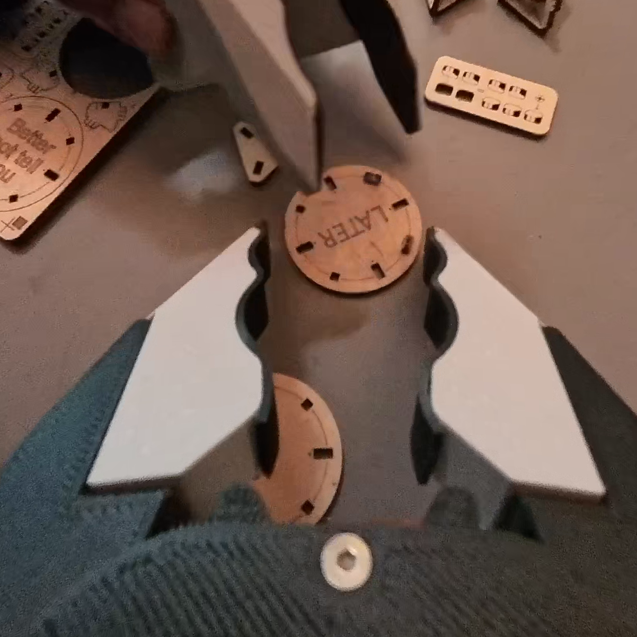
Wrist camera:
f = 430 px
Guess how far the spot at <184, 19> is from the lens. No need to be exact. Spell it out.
ten centimetres
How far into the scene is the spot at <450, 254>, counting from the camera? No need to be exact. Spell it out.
eleven centimetres
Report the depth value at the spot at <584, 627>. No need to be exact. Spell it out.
five centimetres
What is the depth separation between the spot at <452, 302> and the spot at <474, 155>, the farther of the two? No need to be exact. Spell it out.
seven centimetres
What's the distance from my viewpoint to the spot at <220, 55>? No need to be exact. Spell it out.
ten centimetres
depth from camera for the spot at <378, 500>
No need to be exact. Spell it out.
fourteen centimetres
